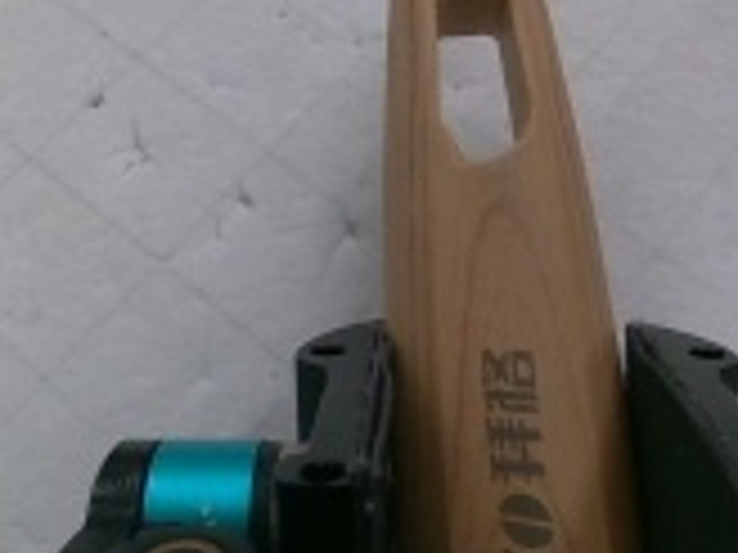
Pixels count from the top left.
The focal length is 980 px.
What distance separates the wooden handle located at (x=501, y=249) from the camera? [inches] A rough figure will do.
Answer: Somewhere near 3 in.
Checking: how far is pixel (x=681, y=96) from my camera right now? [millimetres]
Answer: I'd say 130 mm.
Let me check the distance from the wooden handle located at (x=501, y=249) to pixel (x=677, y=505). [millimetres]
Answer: My estimate is 26 mm.
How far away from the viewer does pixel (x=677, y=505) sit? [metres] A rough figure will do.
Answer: Roughly 0.07 m.
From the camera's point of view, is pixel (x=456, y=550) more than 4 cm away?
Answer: Yes.
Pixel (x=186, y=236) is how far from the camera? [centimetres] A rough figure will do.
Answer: 13 cm.
